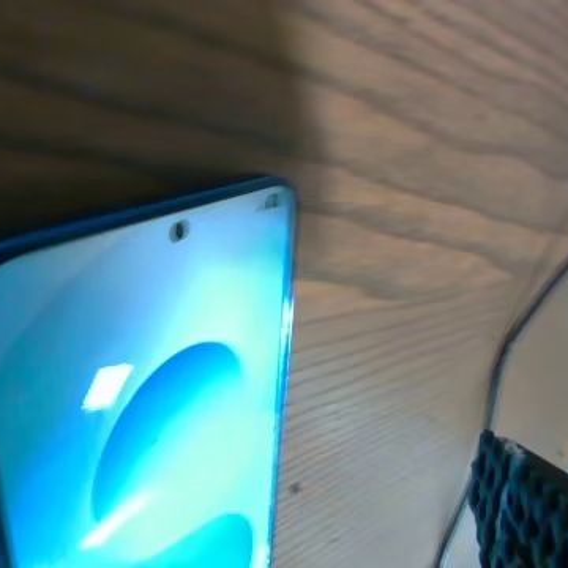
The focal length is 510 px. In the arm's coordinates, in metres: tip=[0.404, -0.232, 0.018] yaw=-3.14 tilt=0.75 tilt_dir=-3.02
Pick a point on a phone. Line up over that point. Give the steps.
Phone: at (111, 324)
Spot straight below the gripper: (198, 425)
Offset right in the picture ≈ -0.017 m
Offset up in the picture ≈ 0.029 m
Picture right, in the arm's axes = (cos(yaw), sin(yaw)) = (cos(-3.14), sin(-3.14)) = (-1.000, -0.002)
Picture up, in the arm's axes = (-sin(yaw), cos(yaw)) = (0.002, -1.000)
Move = offset right × picture right + offset up × picture up = -0.017 × (-1.000, -0.002) + 0.029 × (0.002, -1.000) = (0.017, -0.029) m
Goal = tip + move = (0.404, -0.232) + (0.017, -0.029) = (0.421, -0.261) m
Distance to move = √(0.017² + (-0.029)²) = 0.034 m
Already lined up (within 0.02 m)? 0.034 ≥ 0.02, so no
